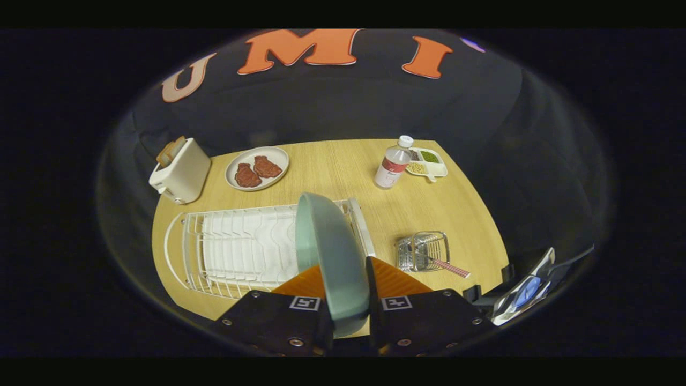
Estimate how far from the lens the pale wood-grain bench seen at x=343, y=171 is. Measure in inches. It's about 19.0 in away.
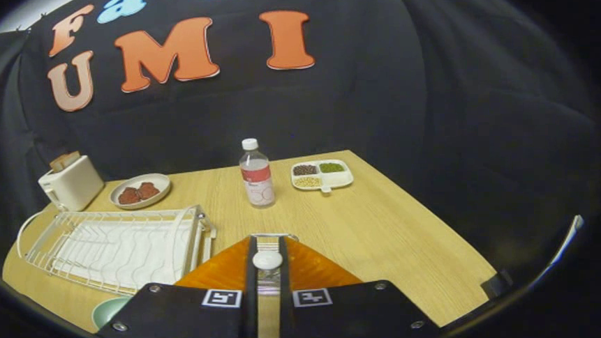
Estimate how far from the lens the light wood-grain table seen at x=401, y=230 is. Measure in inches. It's about 16.1 in away.
